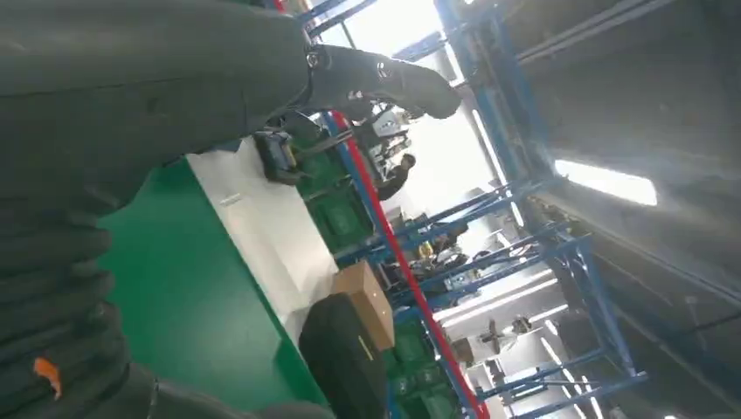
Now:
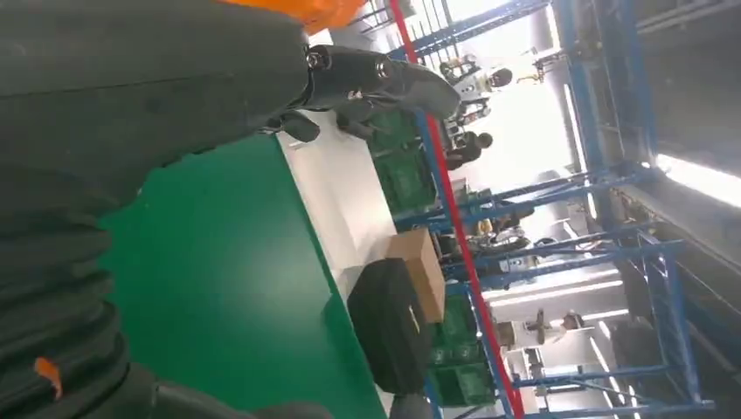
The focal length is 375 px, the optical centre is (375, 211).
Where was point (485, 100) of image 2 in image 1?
[405, 133]
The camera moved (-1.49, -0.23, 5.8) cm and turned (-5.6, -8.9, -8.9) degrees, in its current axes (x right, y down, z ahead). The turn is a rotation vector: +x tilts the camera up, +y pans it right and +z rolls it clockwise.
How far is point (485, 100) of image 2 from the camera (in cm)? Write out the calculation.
Match in image 1: (405, 133)
Lens distortion: small
Corrected for the turn = (405, 133) rotated by (5.6, 8.9, 8.9) degrees = (482, 102)
Disparity in x = 482 - 485 = -3 px, too small to triangulate
Depth by eye ≈ 299.6 cm
